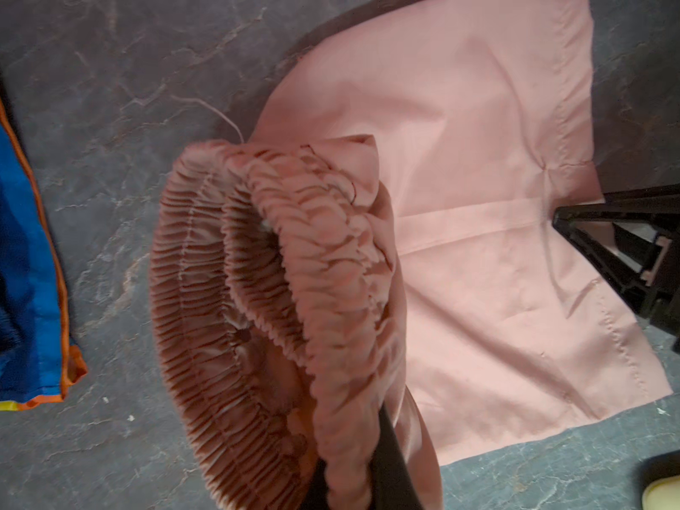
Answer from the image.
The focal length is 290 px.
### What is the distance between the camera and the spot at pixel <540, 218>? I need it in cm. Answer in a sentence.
Along the camera's viewing axis, the spot at pixel <540, 218> is 20.7 cm out.

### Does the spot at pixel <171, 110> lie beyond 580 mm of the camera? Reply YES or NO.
NO

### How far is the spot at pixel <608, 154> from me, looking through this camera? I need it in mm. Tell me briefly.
The spot at pixel <608, 154> sits 205 mm from the camera.

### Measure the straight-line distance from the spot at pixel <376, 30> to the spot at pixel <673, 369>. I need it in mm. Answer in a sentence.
A straight line from the spot at pixel <376, 30> to the spot at pixel <673, 369> would be 349 mm long.

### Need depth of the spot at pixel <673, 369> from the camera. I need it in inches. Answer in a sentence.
Seen from the camera, the spot at pixel <673, 369> lies at a depth of 8.7 in.

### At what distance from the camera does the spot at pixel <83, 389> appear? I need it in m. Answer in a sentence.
Relative to the camera, the spot at pixel <83, 389> sits at a depth of 0.296 m.

